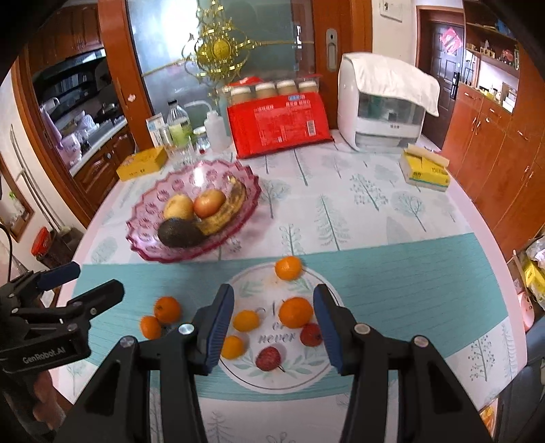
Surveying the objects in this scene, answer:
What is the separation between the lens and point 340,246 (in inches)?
13.92

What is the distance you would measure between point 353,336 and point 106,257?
0.532 m

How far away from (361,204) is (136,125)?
832 millimetres

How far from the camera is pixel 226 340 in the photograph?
0.245 metres

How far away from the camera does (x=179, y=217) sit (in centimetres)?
36.8

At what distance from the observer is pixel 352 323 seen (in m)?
0.082

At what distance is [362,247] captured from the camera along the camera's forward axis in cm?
34.6

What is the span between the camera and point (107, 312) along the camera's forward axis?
0.292 m

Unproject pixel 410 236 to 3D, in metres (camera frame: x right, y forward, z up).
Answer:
(0.271, 0.349, -0.005)

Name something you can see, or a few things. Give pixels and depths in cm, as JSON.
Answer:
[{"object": "towel", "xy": [391, 78], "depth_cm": 34.9}, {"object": "white plate", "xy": [306, 371], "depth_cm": 23.1}, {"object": "yellow box", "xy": [142, 163], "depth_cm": 55.6}, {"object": "red package", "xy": [279, 124], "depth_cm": 50.5}, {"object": "yellow tissue pack", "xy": [424, 170], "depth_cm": 40.6}]

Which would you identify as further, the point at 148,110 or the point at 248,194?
the point at 148,110

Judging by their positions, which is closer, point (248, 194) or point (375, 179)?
point (248, 194)

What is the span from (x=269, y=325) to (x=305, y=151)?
47.4cm

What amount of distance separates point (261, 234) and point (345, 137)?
43.0 centimetres

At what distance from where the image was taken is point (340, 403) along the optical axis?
0.641ft

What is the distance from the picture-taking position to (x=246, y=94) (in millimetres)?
455

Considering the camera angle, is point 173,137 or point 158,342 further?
point 173,137

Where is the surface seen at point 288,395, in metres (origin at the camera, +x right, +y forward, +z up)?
(0.020, 0.212, -0.210)
